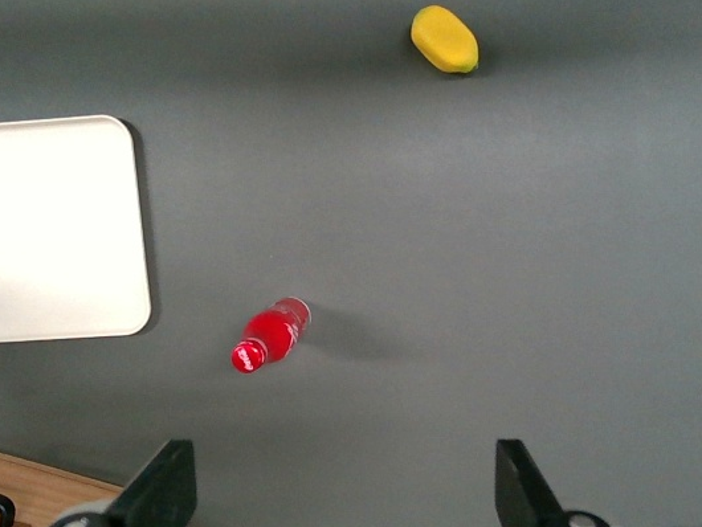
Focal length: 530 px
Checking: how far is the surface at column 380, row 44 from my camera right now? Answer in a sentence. From the viewpoint of this photo, the surface at column 380, row 44 is 22.8 inches away.
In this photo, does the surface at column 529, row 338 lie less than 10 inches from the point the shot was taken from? Nope.
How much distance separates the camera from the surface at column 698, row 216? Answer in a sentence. The surface at column 698, row 216 lies at roughly 22.6 inches from the camera.
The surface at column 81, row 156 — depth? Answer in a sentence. By my estimate, the surface at column 81, row 156 is 24.4 inches from the camera.
